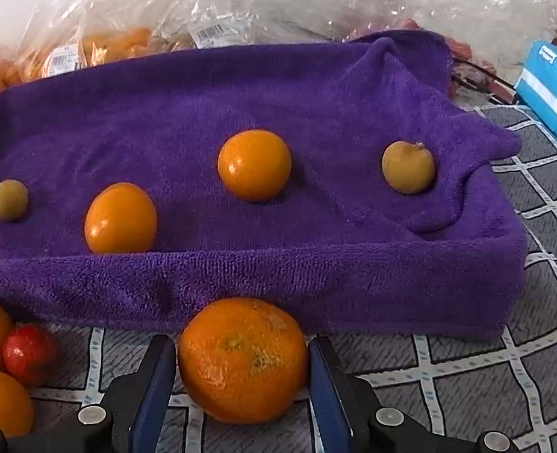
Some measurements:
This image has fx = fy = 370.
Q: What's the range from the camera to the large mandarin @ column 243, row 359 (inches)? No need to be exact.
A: 4in.
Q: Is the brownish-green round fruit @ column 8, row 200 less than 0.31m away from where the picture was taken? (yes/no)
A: Yes.
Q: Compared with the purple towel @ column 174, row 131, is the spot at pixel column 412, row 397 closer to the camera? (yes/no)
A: Yes.
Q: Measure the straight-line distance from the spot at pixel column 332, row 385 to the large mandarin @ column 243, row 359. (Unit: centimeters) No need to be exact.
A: 3cm.
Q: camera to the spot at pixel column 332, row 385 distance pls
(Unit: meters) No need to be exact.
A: 0.09m.
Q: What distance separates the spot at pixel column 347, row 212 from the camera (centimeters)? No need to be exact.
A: 17cm.
